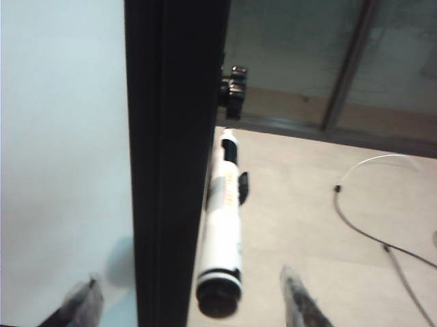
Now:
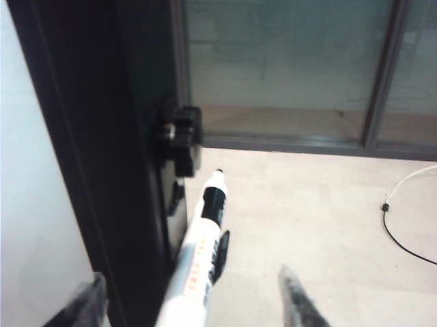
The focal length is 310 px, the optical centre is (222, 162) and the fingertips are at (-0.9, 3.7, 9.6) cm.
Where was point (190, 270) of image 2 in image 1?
[225, 194]
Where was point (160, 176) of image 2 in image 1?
[215, 115]
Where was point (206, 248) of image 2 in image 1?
[233, 181]
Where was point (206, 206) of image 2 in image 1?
[226, 152]
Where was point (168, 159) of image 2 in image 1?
[219, 106]
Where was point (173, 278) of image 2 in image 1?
[211, 199]
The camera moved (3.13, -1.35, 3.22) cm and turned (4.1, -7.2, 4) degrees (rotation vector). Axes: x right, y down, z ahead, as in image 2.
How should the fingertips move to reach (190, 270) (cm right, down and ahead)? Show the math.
Match in image 1: (225, 194)
Lens distortion: small
With the camera's turn undone = (225, 194) rotated by (-4.1, 7.2, -4) degrees = (267, 215)
Parallax in x = 267 - 190 = 77 px
Pixels from centre = 267 - 222 = 45 px
Depth = (focal length * move right - pixels from centre * move ahead) / parallax = (310 * 3.13 - 45 * 3.22) / 77 = (970.3 - 144.9) / 77 = 825.4 / 77 = 10.7 cm
Right of the camera = (x - centre x) * depth / focal length = (190 - 222) * 10.7 / 310 = -1.1 cm
Down from the camera = (y - centre y) * depth / focal length = (270 - 162) * 10.7 / 310 = 3.7 cm
Offset = (right, down, depth) - fingertips = (-1.1, 3.7, 10.7) - (-0.9, 3.7, 9.6) = (-0.2, 0.0, 1.1) cm
Is that point where the fingertips would close? maybe
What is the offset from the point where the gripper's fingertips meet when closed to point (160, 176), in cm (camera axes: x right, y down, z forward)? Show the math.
Match in image 1: (215, 115)
Lens distortion: small
With the camera's turn undone = (215, 115) rotated by (-4.1, 7.2, -4) degrees = (251, 137)
Parallax in x = 251 - 160 = 91 px
Pixels from centre = 251 - 222 = 29 px
Depth = (focal length * move right - pixels from centre * move ahead) / parallax = (310 * 3.13 - 29 * 3.22) / 91 = (970.3 - 93.38) / 91 = 876.92 / 91 = 9.6 cm
Right of the camera = (x - centre x) * depth / focal length = (160 - 222) * 9.6 / 310 = -1.9 cm
Down from the camera = (y - centre y) * depth / focal length = (176 - 162) * 9.6 / 310 = 0.4 cm
Offset = (right, down, depth) - fingertips = (-1.9, 0.4, 9.6) - (-0.9, 3.7, 9.6) = (-1.0, -3.3, 0.0) cm
Is that point where the fingertips would close? no
